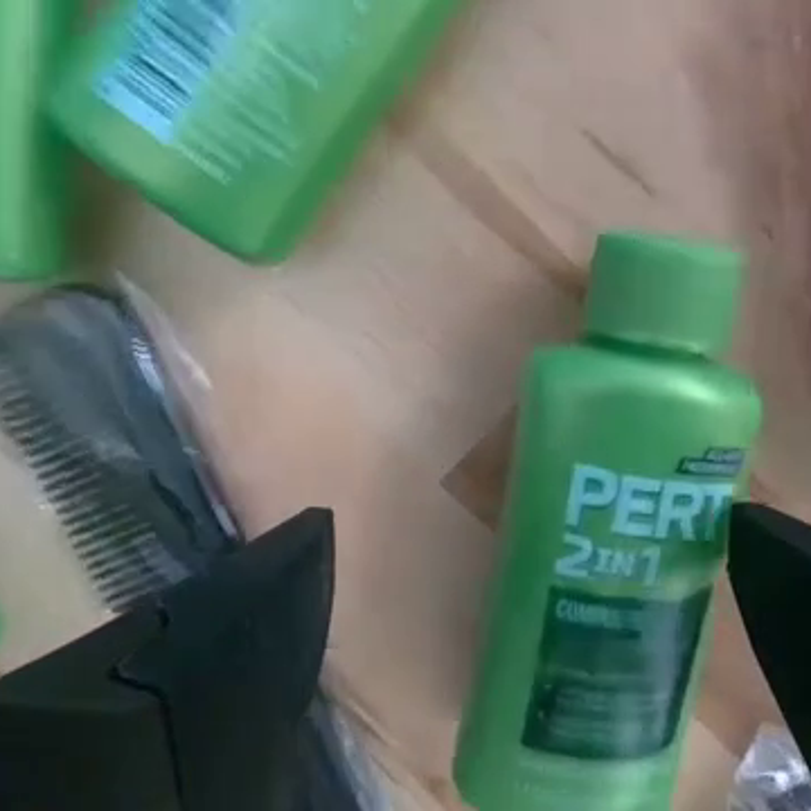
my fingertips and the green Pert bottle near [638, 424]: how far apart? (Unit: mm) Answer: 21 millimetres.
